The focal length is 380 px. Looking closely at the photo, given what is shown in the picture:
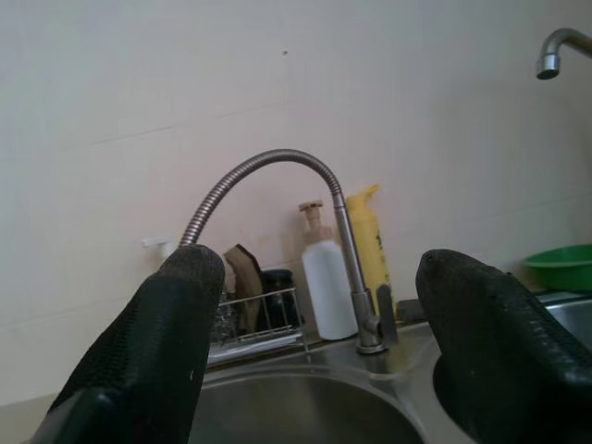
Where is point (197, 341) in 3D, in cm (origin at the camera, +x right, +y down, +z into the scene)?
(-2.1, 2.5, 7.9)

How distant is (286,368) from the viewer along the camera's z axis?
46.5cm

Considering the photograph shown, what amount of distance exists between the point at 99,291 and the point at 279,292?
28.1cm

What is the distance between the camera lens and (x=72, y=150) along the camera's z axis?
575mm

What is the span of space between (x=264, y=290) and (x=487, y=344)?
448mm

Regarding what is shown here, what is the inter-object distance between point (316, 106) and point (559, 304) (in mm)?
431

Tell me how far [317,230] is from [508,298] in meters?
0.46

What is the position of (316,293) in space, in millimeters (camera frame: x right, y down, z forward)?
(26, 98, 516)

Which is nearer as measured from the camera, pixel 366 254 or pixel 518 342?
pixel 518 342

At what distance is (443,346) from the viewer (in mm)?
88

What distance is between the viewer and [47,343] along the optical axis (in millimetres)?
555

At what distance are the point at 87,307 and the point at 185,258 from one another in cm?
56.9

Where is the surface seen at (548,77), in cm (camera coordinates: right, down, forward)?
(29.5, -17.1, 43.7)

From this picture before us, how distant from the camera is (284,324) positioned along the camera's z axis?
1.695ft

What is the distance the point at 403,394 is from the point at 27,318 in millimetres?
543

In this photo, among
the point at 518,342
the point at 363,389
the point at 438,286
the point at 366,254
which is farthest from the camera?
the point at 366,254

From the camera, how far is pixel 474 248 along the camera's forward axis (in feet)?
1.91

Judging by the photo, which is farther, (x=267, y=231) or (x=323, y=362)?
(x=267, y=231)

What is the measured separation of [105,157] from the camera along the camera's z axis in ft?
1.89

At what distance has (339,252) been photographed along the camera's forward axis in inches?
20.06

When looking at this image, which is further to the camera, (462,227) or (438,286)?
(462,227)

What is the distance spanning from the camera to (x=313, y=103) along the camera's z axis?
0.59 m

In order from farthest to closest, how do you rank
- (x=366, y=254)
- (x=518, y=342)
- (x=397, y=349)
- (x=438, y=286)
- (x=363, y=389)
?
(x=366, y=254) → (x=397, y=349) → (x=363, y=389) → (x=438, y=286) → (x=518, y=342)
